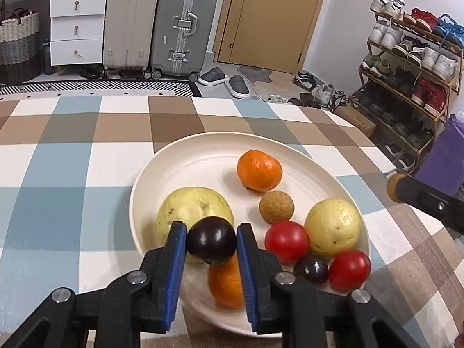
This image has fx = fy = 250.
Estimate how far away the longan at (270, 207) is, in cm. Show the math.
Actual span: about 3.3 cm
Edge pixels: (258, 210), (293, 202)
Span in the image = sqrt((293 - 258)^2 + (210 - 202)^2) = 36 px
Depth = focal length * actual span / span in the image = 250 * 3.3 / 36 = 22.9 cm
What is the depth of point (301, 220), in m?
0.237
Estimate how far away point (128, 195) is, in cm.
22.9
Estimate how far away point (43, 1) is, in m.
1.307
